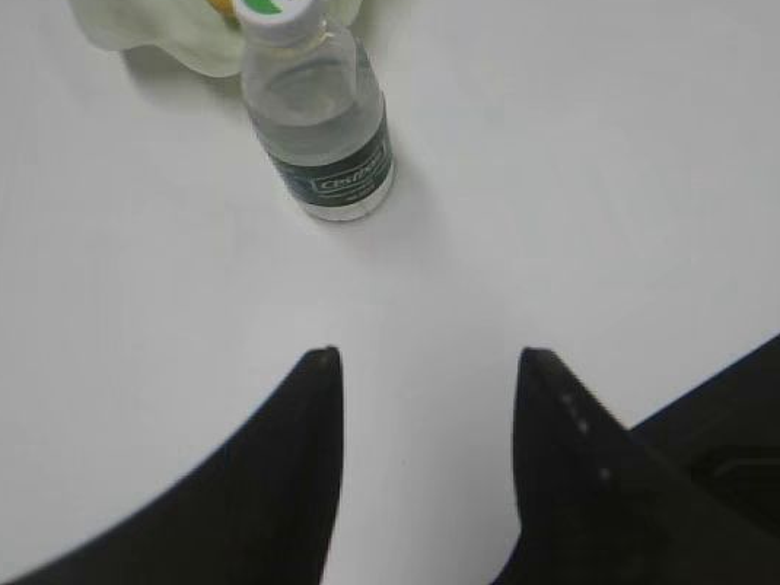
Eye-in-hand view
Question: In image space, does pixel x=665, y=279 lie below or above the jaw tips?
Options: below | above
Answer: above

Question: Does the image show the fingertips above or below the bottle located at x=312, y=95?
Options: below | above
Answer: below

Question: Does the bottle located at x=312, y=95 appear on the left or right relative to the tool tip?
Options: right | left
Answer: left

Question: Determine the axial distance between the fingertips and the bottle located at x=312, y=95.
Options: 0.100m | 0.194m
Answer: 0.194m

